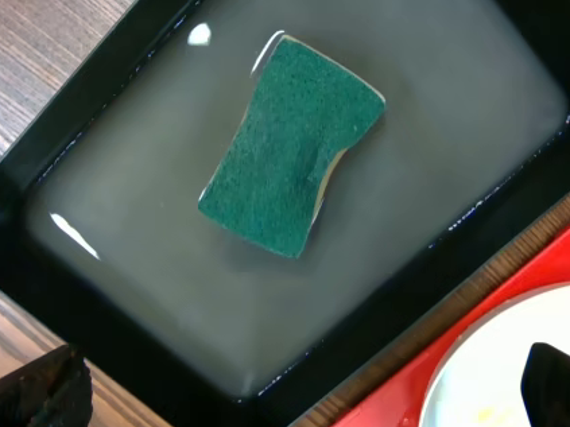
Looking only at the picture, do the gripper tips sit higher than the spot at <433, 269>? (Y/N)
N.

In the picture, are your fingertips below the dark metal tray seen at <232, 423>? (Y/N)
N.

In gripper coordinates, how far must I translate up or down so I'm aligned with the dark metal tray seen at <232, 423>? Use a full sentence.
For the arm to point straight at the dark metal tray seen at <232, 423>, its up/down shift in the end effector's frame is 14.5 cm down.

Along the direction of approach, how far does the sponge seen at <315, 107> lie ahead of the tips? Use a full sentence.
Counting only the direction the gripper points, the sponge seen at <315, 107> is ahead of the jaw tips by 12.3 cm.

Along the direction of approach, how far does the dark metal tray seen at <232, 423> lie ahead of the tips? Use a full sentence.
Counting only the direction the gripper points, the dark metal tray seen at <232, 423> is ahead of the jaw tips by 10.0 cm.

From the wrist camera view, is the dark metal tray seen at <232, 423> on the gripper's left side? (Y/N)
Y.

